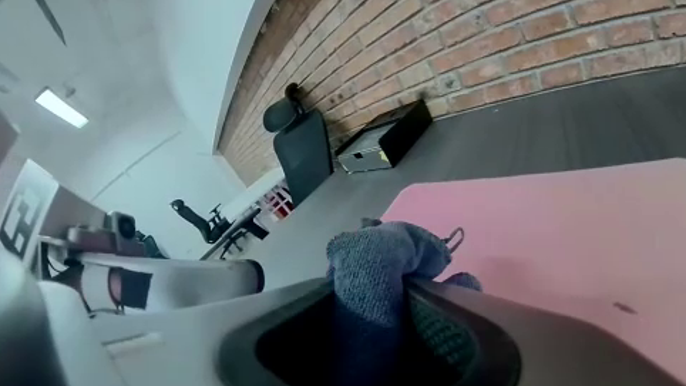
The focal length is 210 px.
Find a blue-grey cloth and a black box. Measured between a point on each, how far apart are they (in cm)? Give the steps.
Blue-grey cloth: pixel (373, 259), depth: about 9.3 cm
Black box: pixel (382, 143), depth: about 50.2 cm
Offset across the image: about 10.8 cm
Depth offset = 50.2 - 9.3 = 40.9 cm
Distance = sqrt(offset across the image^2 + depth offset^2) = sqrt(10.8^2 + 40.9^2) = 42.3 cm
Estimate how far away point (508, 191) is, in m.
0.255
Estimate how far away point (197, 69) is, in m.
1.299
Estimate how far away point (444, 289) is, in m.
0.083
